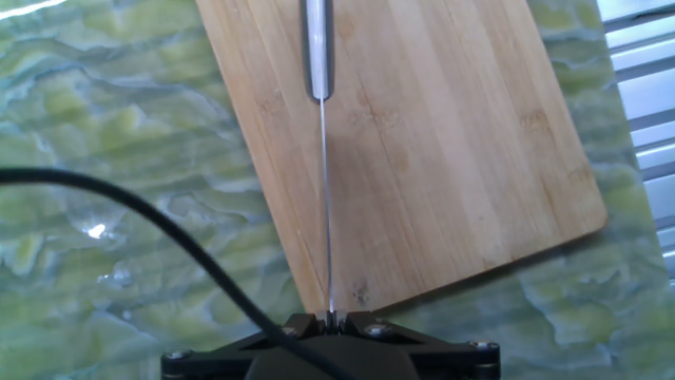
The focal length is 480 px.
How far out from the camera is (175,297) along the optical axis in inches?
14.94

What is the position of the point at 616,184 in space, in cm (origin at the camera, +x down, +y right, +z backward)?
(-0.1, 21.4, -37.1)

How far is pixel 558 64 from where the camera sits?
1.234 feet

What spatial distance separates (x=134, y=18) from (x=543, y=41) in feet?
1.077

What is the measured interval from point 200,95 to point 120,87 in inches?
2.59

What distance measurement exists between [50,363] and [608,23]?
51.8cm

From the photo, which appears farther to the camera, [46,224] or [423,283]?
[46,224]

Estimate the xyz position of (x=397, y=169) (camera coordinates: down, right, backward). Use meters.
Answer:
(-0.012, 0.043, -0.360)

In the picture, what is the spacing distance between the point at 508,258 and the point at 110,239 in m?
0.311

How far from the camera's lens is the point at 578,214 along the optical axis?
0.354 m

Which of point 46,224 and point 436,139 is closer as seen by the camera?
point 436,139

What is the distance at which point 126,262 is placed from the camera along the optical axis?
1.253 feet

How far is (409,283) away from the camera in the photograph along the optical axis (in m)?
0.356

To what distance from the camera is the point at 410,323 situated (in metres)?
0.372

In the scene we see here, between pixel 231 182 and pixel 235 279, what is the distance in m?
0.077

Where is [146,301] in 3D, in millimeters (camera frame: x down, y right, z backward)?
(92, -154, -380)

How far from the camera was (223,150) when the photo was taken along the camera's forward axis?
1.255ft

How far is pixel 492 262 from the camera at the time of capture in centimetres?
35.5

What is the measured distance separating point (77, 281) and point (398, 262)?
255mm

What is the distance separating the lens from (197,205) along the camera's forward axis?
382mm

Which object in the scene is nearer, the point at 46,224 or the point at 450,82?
the point at 450,82
